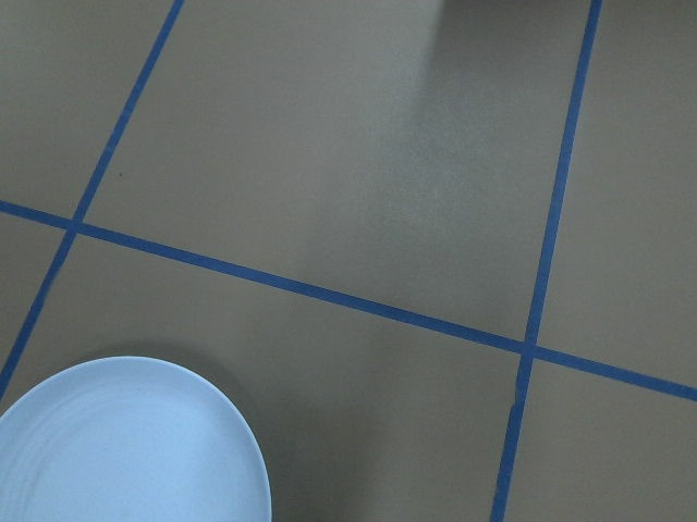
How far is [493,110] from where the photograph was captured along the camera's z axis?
470mm

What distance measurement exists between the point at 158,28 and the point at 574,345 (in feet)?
1.602

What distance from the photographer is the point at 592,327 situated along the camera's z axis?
0.413m

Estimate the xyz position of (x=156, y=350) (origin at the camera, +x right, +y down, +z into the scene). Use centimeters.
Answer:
(-16.0, 7.6, 41.6)

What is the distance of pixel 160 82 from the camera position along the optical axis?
1.590 ft

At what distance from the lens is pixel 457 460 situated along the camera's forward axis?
38.8cm

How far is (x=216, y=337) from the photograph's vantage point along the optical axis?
0.418m

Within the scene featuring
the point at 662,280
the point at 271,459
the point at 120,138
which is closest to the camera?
the point at 271,459

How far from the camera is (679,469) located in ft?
1.258

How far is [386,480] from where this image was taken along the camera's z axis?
15.20 inches

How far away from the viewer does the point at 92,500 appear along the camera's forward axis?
0.383 m

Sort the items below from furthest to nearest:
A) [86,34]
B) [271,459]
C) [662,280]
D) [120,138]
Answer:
[86,34] → [120,138] → [662,280] → [271,459]

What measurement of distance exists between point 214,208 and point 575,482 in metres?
0.370

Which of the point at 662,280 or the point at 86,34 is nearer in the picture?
the point at 662,280

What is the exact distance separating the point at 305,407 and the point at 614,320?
0.863ft

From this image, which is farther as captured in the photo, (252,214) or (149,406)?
(252,214)

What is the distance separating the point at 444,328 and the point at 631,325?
153 millimetres

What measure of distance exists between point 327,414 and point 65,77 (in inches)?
15.98

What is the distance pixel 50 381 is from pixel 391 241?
290 millimetres

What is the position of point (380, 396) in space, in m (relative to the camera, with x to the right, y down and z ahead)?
(0.025, 0.110, 0.403)

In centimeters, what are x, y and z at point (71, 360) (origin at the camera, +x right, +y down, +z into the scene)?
(-23.0, 8.4, 41.5)

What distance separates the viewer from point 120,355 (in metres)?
0.416

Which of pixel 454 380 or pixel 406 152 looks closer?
pixel 454 380
